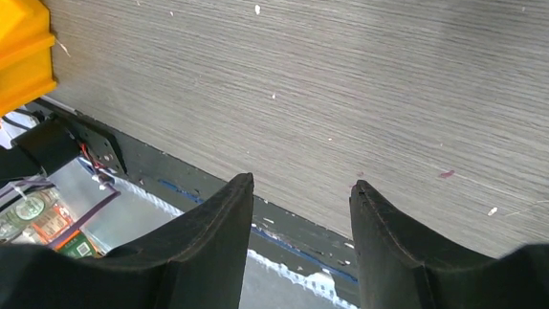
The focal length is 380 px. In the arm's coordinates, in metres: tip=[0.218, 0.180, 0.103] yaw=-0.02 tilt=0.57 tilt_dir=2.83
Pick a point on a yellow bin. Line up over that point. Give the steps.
Yellow bin: at (26, 40)
Going straight down, the gripper lands at: (388, 81)
Gap right in the picture: about -0.344 m
Gap up in the picture: about -0.053 m, after correcting for the viewing angle (in raw pixels, the point is above the landing spot)
Picture right, in the arm's axes = (cos(yaw), sin(yaw)) = (cos(-0.02), sin(-0.02)) = (1.000, -0.020)
Picture up, in the arm's axes = (-sin(yaw), cos(yaw)) = (0.020, 1.000)
Move = gap right * picture right + gap up * picture up = -0.344 * (1.000, -0.020) + (-0.053) * (0.020, 1.000) = (-0.345, -0.046) m
New position = tip + move = (0.218, 0.180) + (-0.345, -0.046) = (-0.127, 0.134) m
Distance to move = sqrt((-0.345)^2 + (-0.046)^2) = 0.348 m
Lined up already (within 0.02 m)? 0.348 >= 0.02, so no
